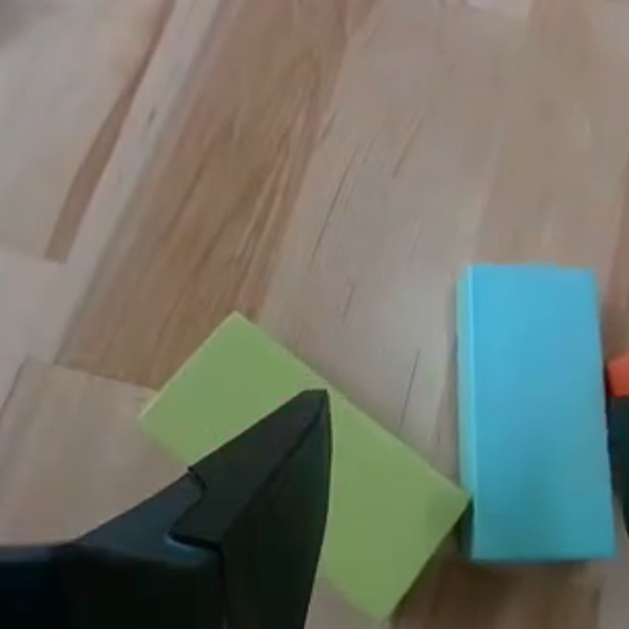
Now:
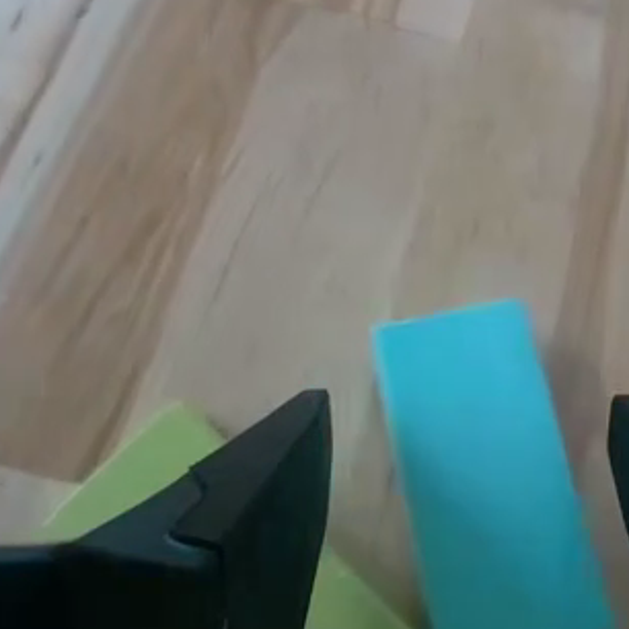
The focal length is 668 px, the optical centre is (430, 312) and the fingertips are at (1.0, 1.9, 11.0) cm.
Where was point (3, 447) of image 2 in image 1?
[142, 369]
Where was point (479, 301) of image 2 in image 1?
[545, 254]
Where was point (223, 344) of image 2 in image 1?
[326, 287]
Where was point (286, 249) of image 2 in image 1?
[379, 205]
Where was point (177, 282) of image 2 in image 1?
[284, 231]
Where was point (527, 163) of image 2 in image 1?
[584, 134]
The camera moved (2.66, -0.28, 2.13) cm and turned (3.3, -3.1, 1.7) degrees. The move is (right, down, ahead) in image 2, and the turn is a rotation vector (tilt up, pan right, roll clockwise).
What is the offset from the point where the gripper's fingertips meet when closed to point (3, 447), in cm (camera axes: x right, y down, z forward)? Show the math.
Match in image 1: (142, 369)
Lens distortion: small
With the camera's turn undone = (142, 369) rotated by (-3.3, 3.1, -1.7) degrees = (184, 414)
Parallax in x = 184 - 3 = 181 px
Pixels from centre = 184 - 430 = -246 px
Depth = (focal length × move right - pixels from centre × move ahead) / parallax = (668 × 2.66 - (-246) × 2.13) / 181 = (1776.88 - (-523.98)) / 181 = 2300.86 / 181 = 12.7 cm
Right of the camera = (x - centre x) × depth / focal length = (3 - 430) × 12.7 / 668 = -8.1 cm
Down from the camera = (y - centre y) × depth / focal length = (447 - 312) × 12.7 / 668 = 2.6 cm
Offset = (right, down, depth) - fingertips = (-8.1, 2.6, 12.7) - (1.0, 1.9, 11.0) = (-9.1, 0.7, 1.7) cm
Is that point where the fingertips would close? no
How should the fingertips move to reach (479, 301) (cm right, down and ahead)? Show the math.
Match in image 1: (545, 254)
Lens distortion: small
With the camera's turn undone = (545, 254) rotated by (-3.3, 3.1, -1.7) degrees = (581, 288)
Parallax in x = 581 - 479 = 102 px
Pixels from centre = 581 - 430 = 151 px
Depth = (focal length × move right - pixels from centre × move ahead) / parallax = (668 × 2.66 - 151 × 2.13) / 102 = (1776.88 - 321.63) / 102 = 1455.25 / 102 = 14.3 cm
Right of the camera = (x - centre x) × depth / focal length = (479 - 430) × 14.3 / 668 = 1.0 cm
Down from the camera = (y - centre y) × depth / focal length = (301 - 312) × 14.3 / 668 = -0.2 cm
Offset = (right, down, depth) - fingertips = (1.0, -0.2, 14.3) - (1.0, 1.9, 11.0) = (0.0, -2.1, 3.3) cm
Is that point where the fingertips would close? no
